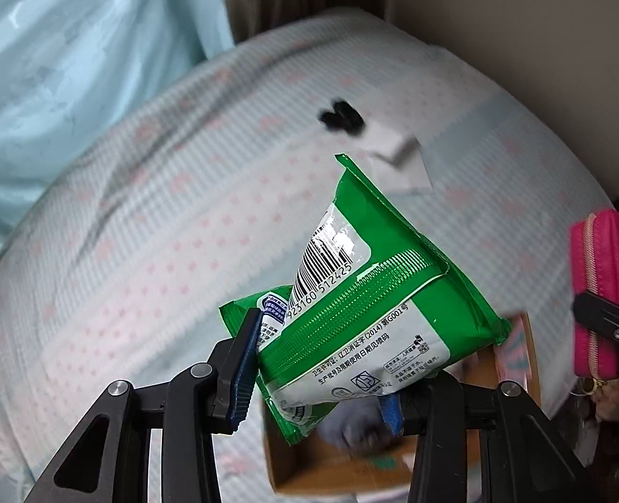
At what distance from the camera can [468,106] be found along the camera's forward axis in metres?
0.510

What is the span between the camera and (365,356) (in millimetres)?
71

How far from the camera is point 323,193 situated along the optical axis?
45.3 centimetres

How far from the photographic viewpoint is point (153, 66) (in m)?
0.661

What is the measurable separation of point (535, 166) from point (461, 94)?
23.5 centimetres

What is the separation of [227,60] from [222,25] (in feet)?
1.152

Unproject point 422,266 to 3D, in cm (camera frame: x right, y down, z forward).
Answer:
(2.8, 0.4, 6.9)

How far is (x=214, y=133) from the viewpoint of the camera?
0.514 metres

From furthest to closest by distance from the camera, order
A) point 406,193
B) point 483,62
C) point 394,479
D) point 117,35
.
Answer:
point 483,62, point 117,35, point 406,193, point 394,479

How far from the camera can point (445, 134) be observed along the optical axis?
0.483 metres

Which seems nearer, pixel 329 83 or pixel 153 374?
pixel 153 374

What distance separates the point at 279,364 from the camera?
0.087m

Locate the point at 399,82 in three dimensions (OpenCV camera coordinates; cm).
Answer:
(19.7, -37.3, 54.0)

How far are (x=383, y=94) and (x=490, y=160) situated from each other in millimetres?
258

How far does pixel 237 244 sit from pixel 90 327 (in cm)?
31.5

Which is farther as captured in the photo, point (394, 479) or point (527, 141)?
point (527, 141)

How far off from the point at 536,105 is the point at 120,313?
1.113 meters

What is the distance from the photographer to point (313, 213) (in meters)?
0.442

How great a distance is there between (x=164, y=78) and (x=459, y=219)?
915mm

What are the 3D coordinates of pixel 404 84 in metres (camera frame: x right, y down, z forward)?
(0.207, -0.365, 0.536)

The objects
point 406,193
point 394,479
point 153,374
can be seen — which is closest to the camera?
point 394,479

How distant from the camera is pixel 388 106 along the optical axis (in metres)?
0.512

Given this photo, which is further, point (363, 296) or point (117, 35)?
point (117, 35)
